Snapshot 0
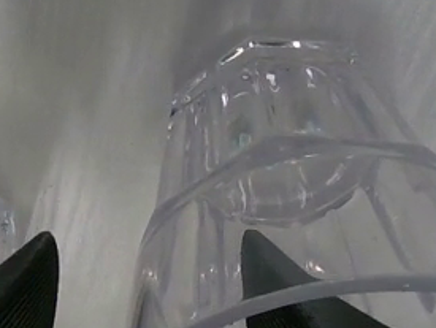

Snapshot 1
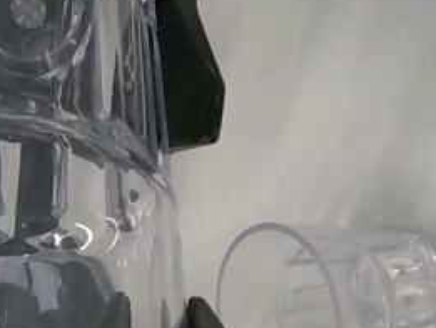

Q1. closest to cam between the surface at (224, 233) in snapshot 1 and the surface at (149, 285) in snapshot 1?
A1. Pretty sure it's the surface at (149, 285) in snapshot 1.

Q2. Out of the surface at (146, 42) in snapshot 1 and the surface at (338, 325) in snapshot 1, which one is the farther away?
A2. The farther one is the surface at (338, 325) in snapshot 1.

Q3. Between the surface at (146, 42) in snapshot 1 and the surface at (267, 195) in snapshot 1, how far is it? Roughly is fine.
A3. Close to 28 cm.

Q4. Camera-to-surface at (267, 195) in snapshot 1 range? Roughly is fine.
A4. 43 cm, roughly.

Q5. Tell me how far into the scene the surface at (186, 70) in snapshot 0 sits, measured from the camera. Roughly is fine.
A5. Depth: 16 cm.

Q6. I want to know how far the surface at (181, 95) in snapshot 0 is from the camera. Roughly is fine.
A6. 17 cm, roughly.

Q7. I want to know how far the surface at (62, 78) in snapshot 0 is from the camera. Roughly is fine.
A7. 16 cm from the camera.

